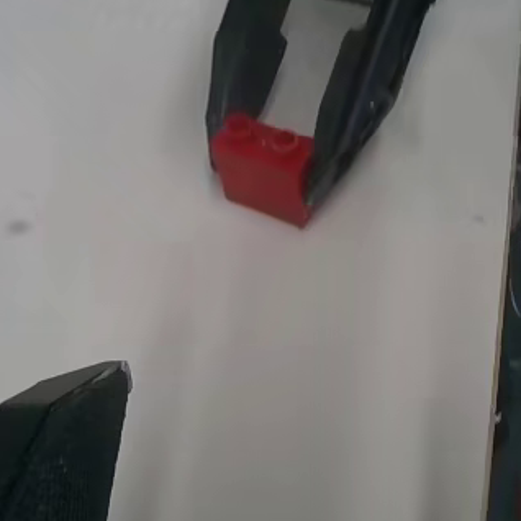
[request] Width across the red brick at (262, 167), please.
A) 1.4 inches
B) 0.9 inches
[reply] A) 1.4 inches
[request] What's the depth to the red brick at (262, 167)?
A) 5.1 inches
B) 8.3 inches
[reply] B) 8.3 inches
